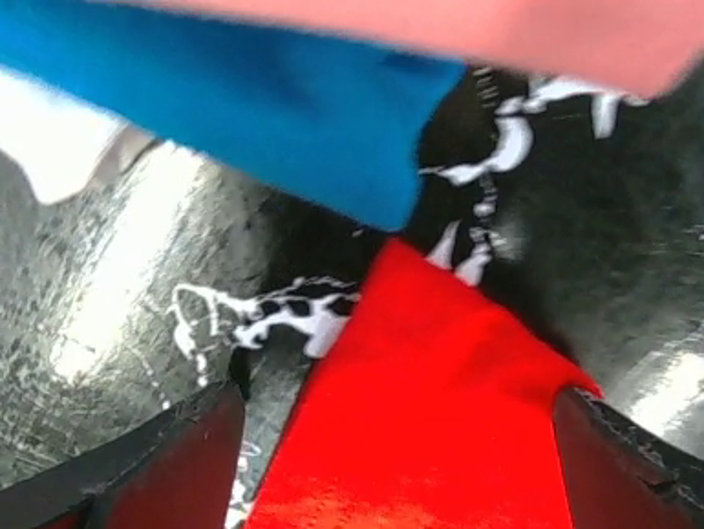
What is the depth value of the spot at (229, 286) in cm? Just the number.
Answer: 14.7
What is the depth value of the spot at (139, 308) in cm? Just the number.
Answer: 15.0
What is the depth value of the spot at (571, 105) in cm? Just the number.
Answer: 13.2
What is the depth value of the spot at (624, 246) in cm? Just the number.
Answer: 14.0
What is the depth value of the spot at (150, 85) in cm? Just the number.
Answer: 9.0
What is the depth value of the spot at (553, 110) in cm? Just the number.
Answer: 13.3
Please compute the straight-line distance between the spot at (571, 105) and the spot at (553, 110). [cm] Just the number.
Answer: 0.3
